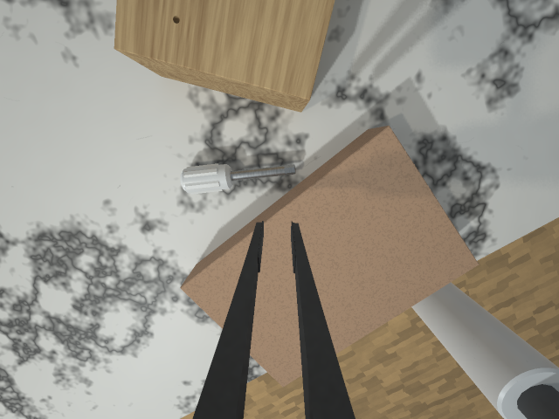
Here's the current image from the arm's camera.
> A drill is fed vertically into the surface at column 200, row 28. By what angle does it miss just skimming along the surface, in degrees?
90
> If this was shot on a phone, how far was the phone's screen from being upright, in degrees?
75
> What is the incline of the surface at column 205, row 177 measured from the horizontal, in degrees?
6
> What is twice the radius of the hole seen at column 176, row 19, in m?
0.004
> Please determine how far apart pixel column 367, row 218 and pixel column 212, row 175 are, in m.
0.138
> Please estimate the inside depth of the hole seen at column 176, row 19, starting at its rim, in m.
0.004
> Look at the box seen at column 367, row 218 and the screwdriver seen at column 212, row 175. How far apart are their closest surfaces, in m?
0.011
